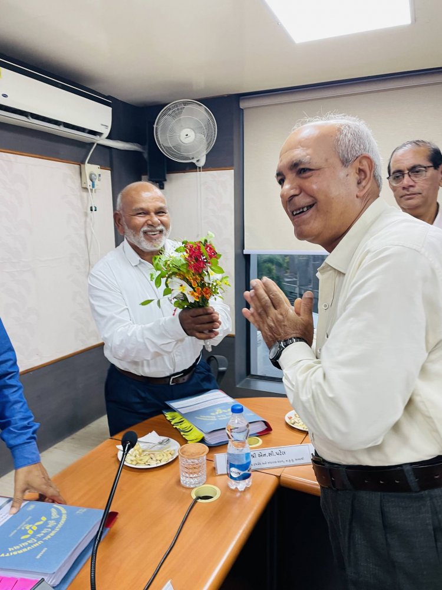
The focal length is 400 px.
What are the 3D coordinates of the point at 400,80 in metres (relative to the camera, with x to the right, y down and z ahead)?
(1.37, -1.63, 3.04)

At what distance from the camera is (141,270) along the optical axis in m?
2.29

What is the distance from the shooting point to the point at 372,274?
88cm

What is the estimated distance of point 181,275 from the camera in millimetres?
1522

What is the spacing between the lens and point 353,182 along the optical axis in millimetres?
1092

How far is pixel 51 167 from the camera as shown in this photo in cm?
306

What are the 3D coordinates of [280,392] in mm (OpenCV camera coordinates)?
(551, 908, 3711)

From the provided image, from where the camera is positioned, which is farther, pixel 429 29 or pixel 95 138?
pixel 95 138

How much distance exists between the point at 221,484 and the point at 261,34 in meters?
2.41

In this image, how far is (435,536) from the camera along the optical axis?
0.97 meters

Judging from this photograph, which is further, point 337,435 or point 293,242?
point 293,242

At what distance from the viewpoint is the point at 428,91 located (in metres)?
3.04

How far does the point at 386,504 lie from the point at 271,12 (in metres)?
2.30

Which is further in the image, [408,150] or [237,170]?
[237,170]

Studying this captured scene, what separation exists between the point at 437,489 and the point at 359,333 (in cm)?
45

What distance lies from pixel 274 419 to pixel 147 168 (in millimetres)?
2836

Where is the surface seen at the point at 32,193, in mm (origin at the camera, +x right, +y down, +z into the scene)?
(-1378, -744, 2918)

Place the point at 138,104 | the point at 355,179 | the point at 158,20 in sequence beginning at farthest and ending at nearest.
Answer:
the point at 138,104
the point at 158,20
the point at 355,179

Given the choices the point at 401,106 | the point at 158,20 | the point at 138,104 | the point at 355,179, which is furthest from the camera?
the point at 138,104

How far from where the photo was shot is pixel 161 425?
5.81 feet

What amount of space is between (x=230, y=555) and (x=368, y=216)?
3.16 ft

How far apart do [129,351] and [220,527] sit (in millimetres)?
963

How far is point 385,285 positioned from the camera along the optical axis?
0.85 m
